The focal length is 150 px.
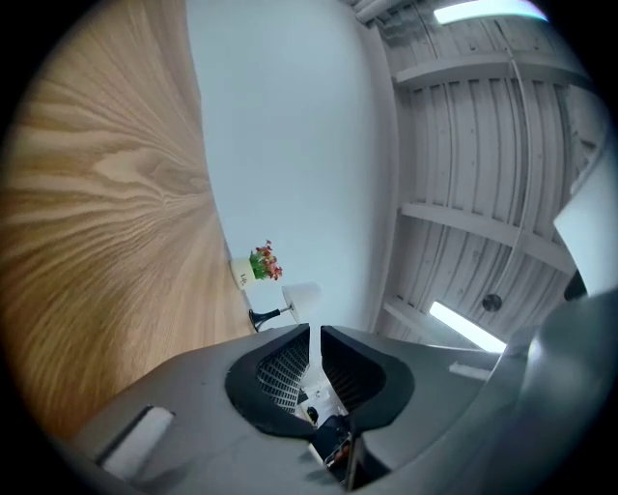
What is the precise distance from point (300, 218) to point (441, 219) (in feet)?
5.01

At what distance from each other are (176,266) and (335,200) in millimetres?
1357

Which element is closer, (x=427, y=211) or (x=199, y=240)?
(x=199, y=240)

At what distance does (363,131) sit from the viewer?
1191 millimetres

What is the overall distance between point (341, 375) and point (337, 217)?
1.41 m

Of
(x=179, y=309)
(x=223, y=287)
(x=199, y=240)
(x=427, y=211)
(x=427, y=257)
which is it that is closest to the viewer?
(x=179, y=309)

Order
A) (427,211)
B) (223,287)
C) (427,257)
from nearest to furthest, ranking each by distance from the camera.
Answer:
(223,287) → (427,211) → (427,257)

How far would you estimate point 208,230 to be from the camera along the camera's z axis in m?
0.32

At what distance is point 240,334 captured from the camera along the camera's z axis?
0.31 meters

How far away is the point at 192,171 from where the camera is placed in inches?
9.65

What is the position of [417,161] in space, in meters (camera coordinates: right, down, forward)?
(1.405, -1.129, 1.490)

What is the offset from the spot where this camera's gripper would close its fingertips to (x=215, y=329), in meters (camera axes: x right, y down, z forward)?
(-0.148, 0.067, 0.068)

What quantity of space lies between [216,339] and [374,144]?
1859 mm

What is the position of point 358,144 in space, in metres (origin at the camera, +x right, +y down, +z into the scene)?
(0.478, -1.021, 1.222)

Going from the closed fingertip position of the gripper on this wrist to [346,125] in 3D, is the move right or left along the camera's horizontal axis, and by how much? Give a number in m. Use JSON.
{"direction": "right", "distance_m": 0.326}

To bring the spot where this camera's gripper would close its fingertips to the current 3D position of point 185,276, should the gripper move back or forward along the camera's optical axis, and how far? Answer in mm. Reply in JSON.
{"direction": "forward", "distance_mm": 33}

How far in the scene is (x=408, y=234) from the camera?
1920 mm

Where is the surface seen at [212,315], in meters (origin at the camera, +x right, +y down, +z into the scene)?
(-0.150, 0.104, 0.189)

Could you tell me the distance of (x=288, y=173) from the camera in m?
1.06

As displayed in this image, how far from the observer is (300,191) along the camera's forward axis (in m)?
1.17

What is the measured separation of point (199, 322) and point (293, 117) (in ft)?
4.41

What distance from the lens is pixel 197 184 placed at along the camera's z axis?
27.7cm

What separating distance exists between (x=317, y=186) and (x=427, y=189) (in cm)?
148.8

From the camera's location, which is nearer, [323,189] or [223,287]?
[223,287]

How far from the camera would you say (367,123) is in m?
1.17

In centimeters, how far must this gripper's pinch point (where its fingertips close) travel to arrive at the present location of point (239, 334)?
29.9

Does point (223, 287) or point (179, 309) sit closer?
point (179, 309)
